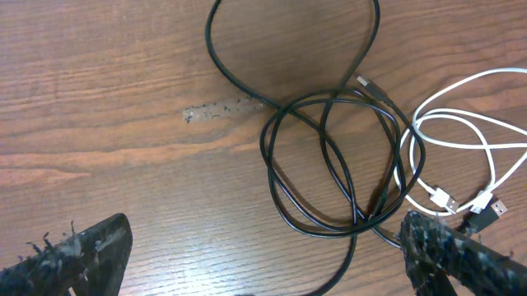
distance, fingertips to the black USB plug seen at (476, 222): 26 cm
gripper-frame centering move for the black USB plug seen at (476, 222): right: 20 cm, down: 10 cm
